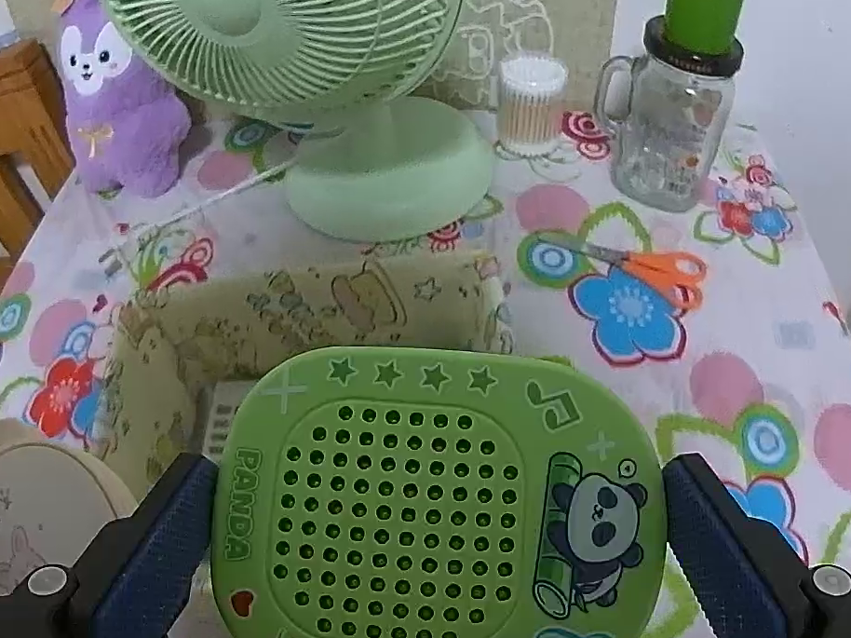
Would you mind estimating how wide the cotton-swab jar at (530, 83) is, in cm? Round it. approx. 5 cm
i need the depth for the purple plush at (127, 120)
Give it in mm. approx. 417 mm
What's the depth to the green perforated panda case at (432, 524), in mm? approx. 103 mm
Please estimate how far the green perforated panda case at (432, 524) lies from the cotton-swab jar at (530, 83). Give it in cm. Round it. approx. 39 cm
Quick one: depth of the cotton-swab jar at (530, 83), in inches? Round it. approx. 17 in
